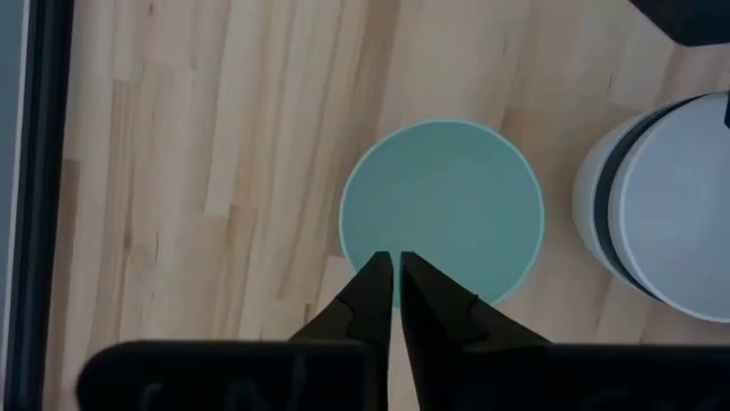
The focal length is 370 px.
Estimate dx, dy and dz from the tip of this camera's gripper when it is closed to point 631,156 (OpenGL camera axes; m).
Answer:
(0.165, 0.054, -0.133)

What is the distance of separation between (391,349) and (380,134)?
0.205 metres

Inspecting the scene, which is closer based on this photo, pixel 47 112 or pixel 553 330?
pixel 47 112

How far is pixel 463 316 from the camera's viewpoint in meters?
0.067

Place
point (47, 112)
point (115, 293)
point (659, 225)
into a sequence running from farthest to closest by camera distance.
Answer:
1. point (115, 293)
2. point (47, 112)
3. point (659, 225)

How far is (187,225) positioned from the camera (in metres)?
0.336

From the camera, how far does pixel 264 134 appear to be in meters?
0.329

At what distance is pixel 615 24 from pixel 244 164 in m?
0.354

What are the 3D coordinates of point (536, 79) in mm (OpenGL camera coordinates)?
(152, 117, -330)

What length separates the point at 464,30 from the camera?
32.4 cm

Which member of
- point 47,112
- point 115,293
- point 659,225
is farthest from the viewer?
point 115,293

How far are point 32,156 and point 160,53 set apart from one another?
0.455 ft

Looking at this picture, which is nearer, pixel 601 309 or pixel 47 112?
pixel 47 112

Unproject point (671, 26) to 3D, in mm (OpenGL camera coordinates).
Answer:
(138, 83, -167)

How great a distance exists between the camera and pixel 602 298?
0.357m

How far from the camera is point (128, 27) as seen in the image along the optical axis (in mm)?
315

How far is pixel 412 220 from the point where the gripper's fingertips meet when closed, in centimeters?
21.7

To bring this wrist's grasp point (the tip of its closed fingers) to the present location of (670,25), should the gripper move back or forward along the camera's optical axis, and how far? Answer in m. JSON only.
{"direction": "forward", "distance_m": 0.057}

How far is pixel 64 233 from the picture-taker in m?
0.332

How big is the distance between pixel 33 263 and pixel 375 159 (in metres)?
0.312

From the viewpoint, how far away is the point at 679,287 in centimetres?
24.7

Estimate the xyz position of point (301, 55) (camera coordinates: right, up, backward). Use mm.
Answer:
(-58, 135, -323)

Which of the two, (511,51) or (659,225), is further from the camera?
(511,51)

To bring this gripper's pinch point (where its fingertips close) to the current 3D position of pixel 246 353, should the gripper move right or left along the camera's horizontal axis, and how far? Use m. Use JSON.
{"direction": "left", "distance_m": 0.021}

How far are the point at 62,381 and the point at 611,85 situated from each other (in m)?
0.584

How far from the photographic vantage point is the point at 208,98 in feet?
1.064

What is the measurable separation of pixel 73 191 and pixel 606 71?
1.616 feet
